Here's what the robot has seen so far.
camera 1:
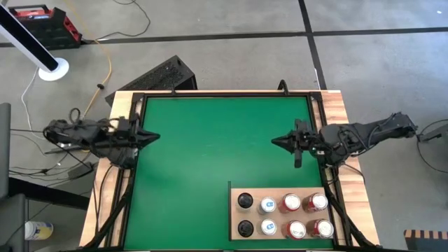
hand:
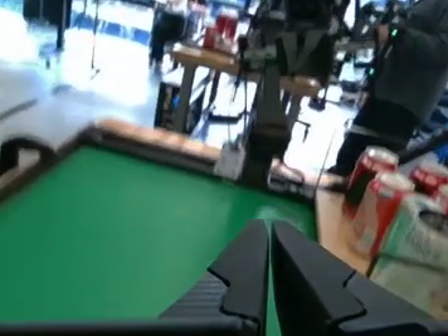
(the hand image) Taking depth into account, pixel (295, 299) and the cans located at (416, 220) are 15 inches apart.
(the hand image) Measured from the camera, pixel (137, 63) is 166 inches away.
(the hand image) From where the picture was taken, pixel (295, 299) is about 3 inches away.
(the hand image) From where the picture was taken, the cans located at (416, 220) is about 16 inches away.
